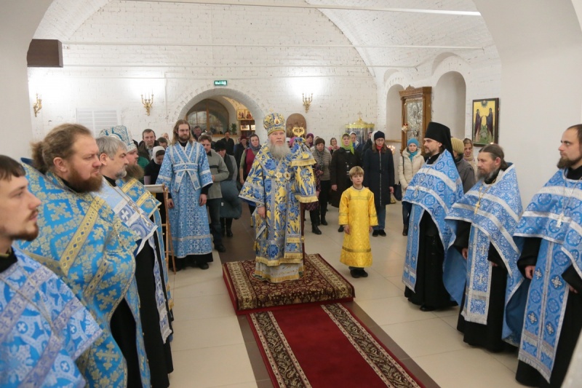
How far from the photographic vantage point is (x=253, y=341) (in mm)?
4172

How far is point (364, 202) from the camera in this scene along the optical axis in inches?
225

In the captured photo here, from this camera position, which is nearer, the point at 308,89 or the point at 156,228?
the point at 156,228

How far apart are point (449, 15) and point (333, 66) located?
18.1ft

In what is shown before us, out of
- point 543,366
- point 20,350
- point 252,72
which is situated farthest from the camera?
point 252,72

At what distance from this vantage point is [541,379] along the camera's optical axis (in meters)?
3.23

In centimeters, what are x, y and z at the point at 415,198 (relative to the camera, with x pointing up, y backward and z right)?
(-4, -469, 122)

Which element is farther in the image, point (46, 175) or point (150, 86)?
point (150, 86)

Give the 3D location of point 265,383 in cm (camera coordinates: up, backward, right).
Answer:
(-138, -347, -19)

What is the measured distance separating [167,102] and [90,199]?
12.0 m

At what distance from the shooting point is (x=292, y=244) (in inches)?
200

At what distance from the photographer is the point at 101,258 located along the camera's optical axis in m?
2.20

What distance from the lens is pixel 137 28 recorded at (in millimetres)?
13219

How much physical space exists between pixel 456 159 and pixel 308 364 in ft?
9.74

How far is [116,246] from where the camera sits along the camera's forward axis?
2348mm

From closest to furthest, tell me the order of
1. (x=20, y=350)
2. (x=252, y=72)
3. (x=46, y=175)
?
(x=20, y=350), (x=46, y=175), (x=252, y=72)

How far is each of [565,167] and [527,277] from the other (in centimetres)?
83

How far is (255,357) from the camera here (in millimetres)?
3875

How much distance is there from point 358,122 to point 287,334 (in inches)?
437

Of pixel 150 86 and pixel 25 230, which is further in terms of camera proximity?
pixel 150 86

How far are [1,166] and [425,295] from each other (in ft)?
13.4

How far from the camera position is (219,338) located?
4254 mm

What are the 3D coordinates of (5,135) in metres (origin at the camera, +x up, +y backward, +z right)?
(0.41, -3.35, -2.01)
